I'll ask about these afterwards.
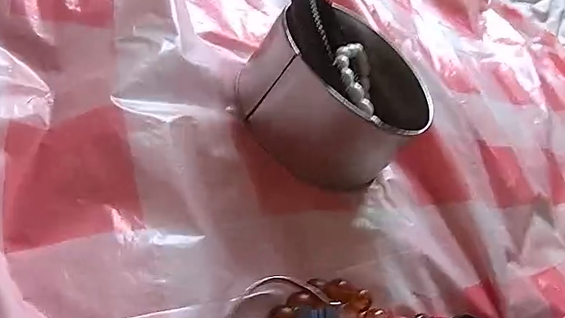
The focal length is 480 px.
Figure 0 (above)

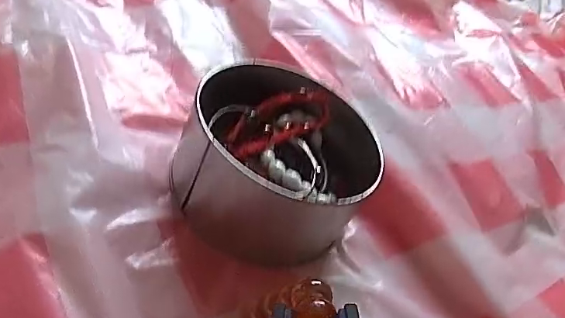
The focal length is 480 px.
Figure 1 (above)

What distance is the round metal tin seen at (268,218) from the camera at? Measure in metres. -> around 0.201 m
